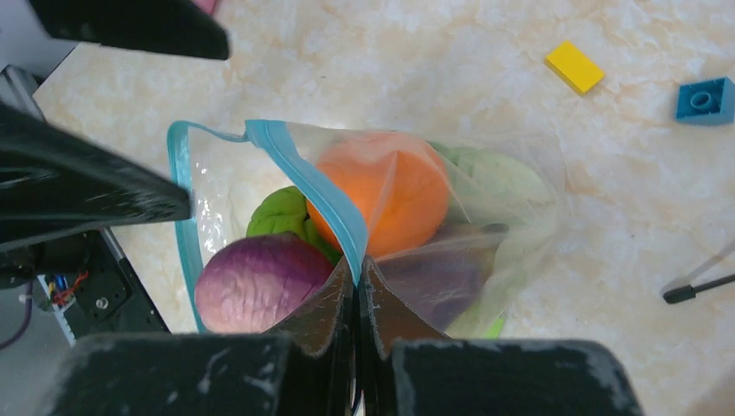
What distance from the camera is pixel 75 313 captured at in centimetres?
48.0

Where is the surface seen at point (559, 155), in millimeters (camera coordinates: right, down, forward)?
(184, -53, 357)

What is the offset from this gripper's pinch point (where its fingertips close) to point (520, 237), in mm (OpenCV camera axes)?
(144, 5, 194)

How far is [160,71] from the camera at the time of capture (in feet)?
1.592

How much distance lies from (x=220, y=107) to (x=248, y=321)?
1.222ft

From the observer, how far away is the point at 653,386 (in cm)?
32.4

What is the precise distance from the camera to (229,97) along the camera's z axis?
455mm

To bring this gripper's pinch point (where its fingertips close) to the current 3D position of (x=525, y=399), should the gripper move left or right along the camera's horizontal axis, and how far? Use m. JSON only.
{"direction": "right", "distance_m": 0.017}

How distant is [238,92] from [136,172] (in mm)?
381

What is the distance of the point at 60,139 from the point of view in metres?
0.095

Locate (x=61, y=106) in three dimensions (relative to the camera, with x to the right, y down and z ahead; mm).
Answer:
(-435, -148, 526)

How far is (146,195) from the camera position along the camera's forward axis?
0.359ft

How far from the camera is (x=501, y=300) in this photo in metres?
0.352

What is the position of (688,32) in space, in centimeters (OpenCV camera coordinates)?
(29.2, -16.2, 33.8)

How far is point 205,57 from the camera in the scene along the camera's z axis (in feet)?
0.549

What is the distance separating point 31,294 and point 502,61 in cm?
66.5

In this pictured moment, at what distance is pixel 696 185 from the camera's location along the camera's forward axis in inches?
12.89

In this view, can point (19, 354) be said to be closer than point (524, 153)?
No

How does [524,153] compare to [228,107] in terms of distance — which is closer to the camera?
[524,153]

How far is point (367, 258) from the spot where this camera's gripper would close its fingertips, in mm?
16

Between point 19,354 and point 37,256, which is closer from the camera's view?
point 37,256

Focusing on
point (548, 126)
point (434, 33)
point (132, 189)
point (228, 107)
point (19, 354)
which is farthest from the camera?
point (19, 354)

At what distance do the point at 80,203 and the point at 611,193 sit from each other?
389mm

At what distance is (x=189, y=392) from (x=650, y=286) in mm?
405

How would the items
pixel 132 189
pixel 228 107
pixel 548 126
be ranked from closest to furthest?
pixel 132 189 → pixel 548 126 → pixel 228 107

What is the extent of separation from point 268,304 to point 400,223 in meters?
0.083

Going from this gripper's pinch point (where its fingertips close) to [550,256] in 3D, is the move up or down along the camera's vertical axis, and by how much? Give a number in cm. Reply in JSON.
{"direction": "down", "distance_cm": 2.3}
